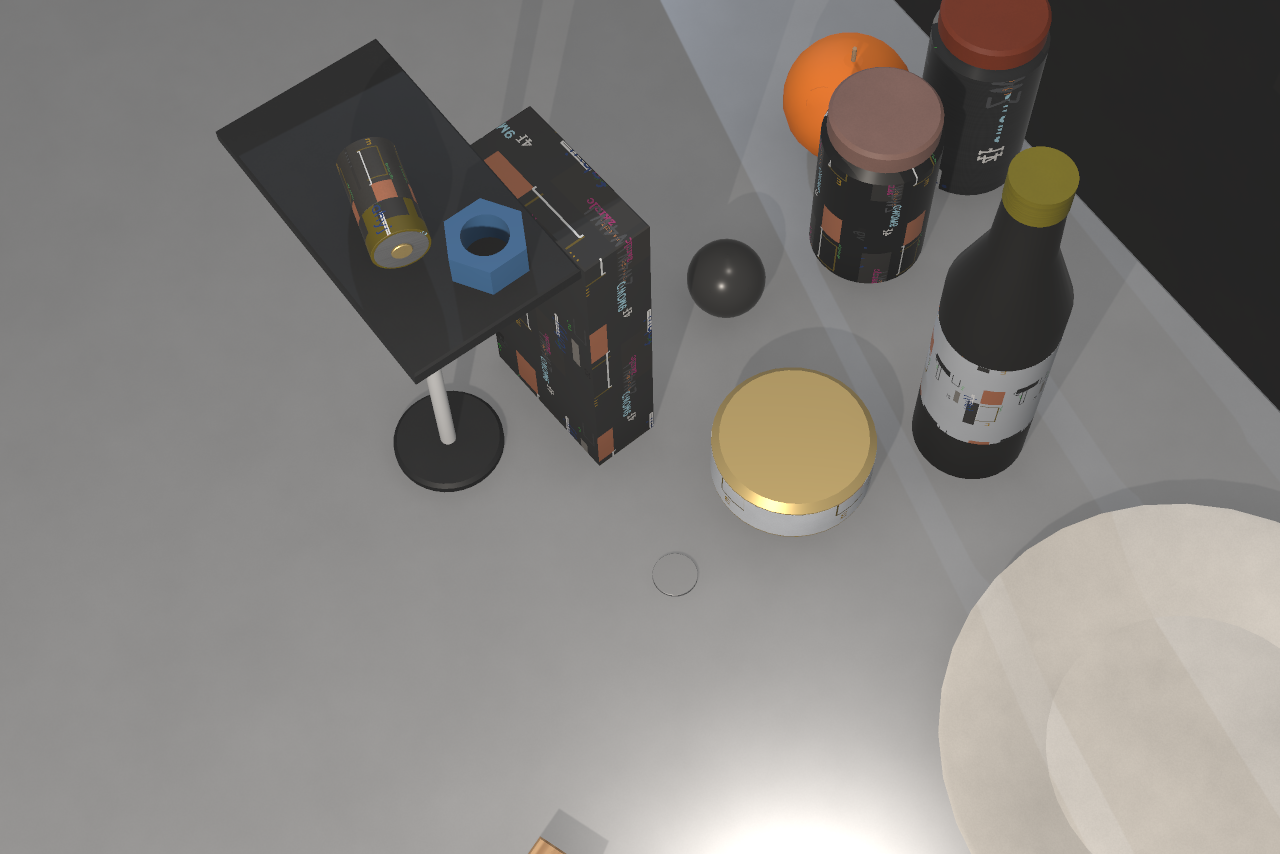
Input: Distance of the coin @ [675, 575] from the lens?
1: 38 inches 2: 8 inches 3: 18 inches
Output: 1
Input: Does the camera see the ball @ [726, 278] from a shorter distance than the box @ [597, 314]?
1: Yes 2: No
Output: 2
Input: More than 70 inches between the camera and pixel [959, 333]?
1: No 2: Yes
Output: 1
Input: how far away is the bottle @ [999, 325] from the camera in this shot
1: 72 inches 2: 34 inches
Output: 2
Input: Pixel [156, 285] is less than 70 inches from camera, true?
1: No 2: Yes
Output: 2
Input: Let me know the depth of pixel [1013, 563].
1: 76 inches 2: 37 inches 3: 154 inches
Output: 2
